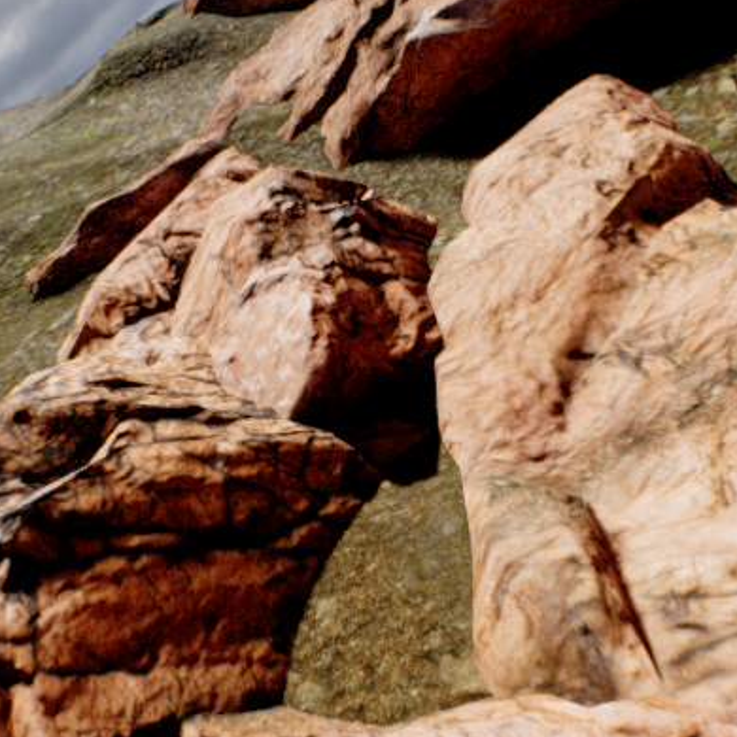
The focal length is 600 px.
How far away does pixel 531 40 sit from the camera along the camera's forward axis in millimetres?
39651

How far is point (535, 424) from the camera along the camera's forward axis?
19988 mm

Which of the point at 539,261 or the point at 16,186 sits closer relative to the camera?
the point at 539,261

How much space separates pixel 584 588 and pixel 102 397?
15.8 metres

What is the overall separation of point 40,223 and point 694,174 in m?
44.0

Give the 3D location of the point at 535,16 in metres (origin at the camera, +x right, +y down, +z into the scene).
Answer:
(9.62, -20.56, 38.21)

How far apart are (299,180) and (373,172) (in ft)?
33.4

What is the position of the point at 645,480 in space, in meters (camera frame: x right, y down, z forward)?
(7.44, 3.11, 16.94)

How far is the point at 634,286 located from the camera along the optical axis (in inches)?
884

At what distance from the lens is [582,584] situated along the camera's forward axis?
1397cm

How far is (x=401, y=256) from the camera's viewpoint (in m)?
26.3

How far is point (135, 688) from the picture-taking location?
14.6m

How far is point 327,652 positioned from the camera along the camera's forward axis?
16623mm

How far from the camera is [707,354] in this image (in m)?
17.9

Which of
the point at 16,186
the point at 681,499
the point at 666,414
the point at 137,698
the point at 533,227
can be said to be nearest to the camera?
the point at 137,698

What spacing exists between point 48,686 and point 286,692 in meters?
6.22

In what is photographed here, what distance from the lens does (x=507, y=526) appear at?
16.5 metres

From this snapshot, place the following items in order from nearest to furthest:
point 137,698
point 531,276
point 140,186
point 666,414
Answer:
point 137,698 < point 666,414 < point 531,276 < point 140,186

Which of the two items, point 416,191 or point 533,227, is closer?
point 533,227

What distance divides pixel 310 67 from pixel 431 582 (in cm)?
4447

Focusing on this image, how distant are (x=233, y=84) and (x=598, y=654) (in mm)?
55389

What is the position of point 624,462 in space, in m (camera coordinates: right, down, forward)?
(7.23, 2.73, 17.79)

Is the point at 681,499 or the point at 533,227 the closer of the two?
the point at 681,499
